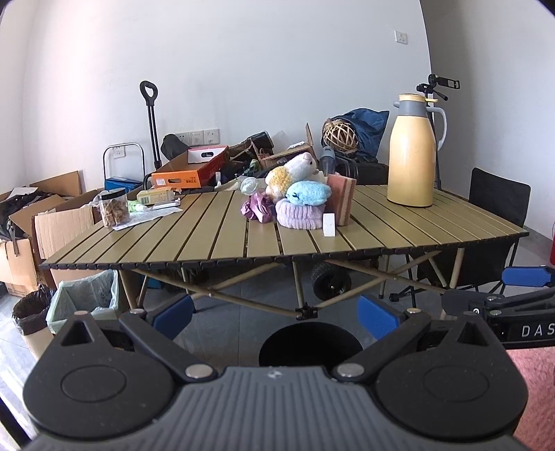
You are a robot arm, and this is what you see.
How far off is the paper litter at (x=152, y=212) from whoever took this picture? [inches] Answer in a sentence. The camera is separated from the paper litter at (x=152, y=212) by 27.8 inches.
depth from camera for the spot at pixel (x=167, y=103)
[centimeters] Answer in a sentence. The depth of the spot at pixel (x=167, y=103) is 127.8 centimeters.
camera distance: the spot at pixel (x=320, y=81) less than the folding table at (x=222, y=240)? no
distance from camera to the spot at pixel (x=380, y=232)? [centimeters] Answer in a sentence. From where the picture was taken, the spot at pixel (x=380, y=232) is about 49.0 centimeters away.
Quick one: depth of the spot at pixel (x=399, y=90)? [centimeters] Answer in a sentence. Seen from the camera, the spot at pixel (x=399, y=90) lies at a depth of 134.2 centimeters.
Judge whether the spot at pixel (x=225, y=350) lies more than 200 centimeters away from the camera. no
